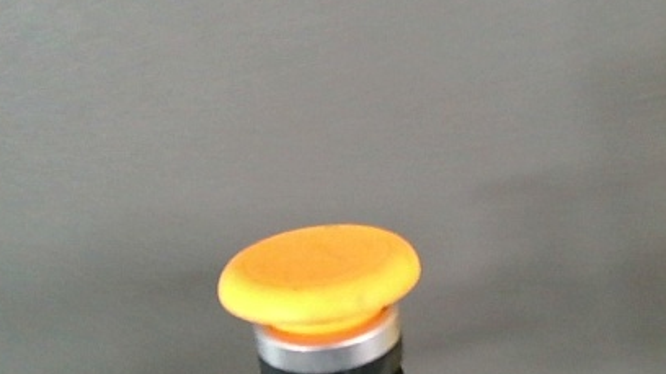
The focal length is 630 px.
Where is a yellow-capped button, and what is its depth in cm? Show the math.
Location: (319, 281)
Endpoints: (221, 299), (419, 266)
Span in pixels = sqrt((419 - 221)^2 + (299 - 266)^2) = 201 px
Actual span ≈ 4.1 cm
Depth = focal length * actual span / span in pixels = 630 * 4.1 / 201 = 12.9 cm
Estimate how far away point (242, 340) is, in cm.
25.5
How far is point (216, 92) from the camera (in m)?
0.228
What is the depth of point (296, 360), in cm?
12.3
